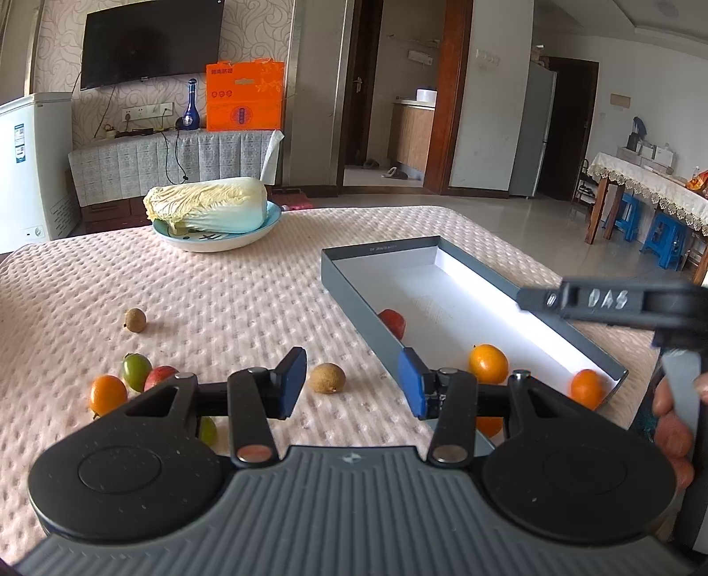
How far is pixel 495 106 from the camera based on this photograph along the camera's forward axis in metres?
2.474

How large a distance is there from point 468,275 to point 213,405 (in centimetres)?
36.4

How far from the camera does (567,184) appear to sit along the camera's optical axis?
346.0 cm

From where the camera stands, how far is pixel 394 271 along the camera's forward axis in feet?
1.370

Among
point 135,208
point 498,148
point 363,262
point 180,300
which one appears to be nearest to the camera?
point 180,300

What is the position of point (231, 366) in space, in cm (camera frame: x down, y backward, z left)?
(7.4, -25.7, 10.1)

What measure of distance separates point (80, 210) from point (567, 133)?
4.961 meters

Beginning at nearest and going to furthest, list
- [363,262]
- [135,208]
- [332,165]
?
[363,262], [135,208], [332,165]

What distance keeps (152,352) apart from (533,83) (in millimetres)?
3585

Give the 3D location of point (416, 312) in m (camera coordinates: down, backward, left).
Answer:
(0.036, -0.346, -0.068)

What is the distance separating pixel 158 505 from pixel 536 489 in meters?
0.069

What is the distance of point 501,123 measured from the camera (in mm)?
2592

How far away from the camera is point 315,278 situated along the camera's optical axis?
15.63 inches

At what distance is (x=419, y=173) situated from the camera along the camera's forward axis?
314.1cm

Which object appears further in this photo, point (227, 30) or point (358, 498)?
point (227, 30)

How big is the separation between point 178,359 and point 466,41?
288.2 centimetres

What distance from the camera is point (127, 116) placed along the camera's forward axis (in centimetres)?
152.7

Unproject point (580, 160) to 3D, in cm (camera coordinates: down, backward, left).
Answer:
(-148.1, -325.1, -288.2)

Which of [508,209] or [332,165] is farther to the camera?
[508,209]

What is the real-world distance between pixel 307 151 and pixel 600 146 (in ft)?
11.900

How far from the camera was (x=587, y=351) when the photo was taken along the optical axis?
0.251 metres

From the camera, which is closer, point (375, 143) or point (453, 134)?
point (453, 134)

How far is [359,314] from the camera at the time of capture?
0.987ft
